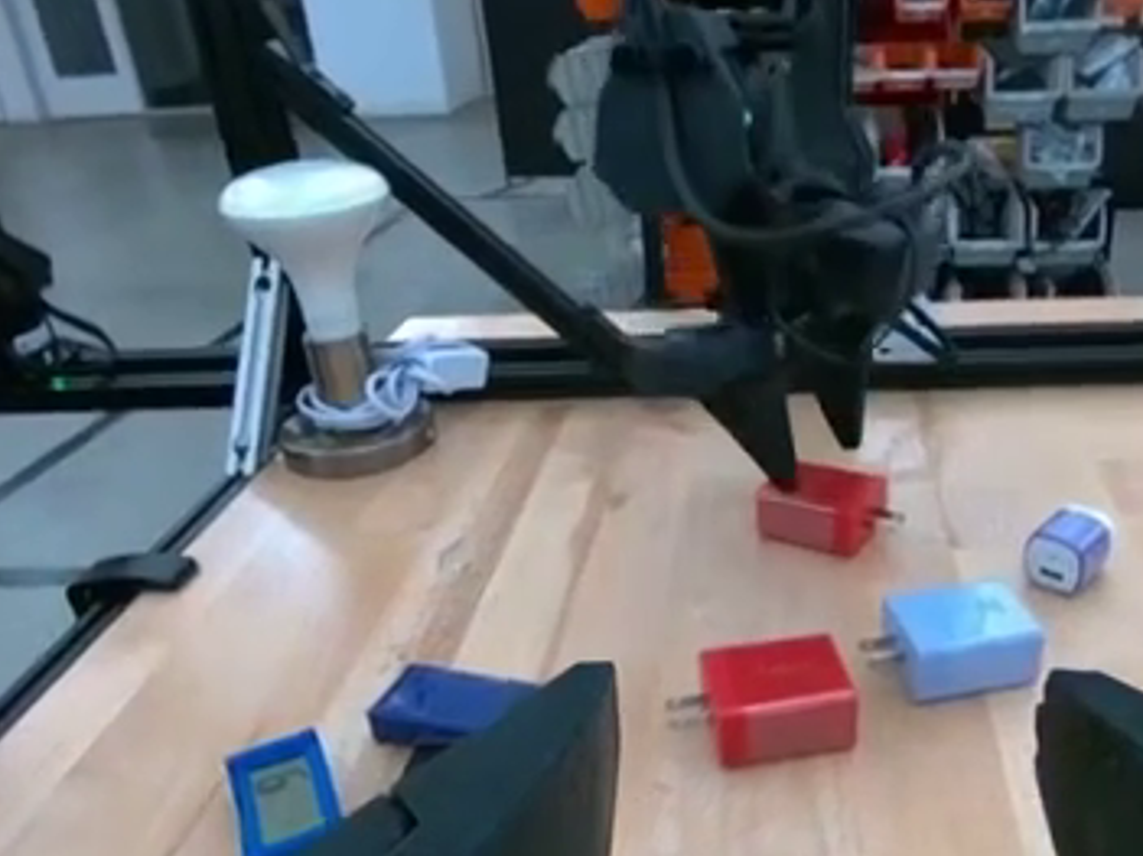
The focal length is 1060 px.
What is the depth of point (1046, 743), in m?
0.10
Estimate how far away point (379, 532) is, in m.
0.59
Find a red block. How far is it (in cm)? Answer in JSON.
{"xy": [776, 685], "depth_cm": 40.9}
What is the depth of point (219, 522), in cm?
60.6
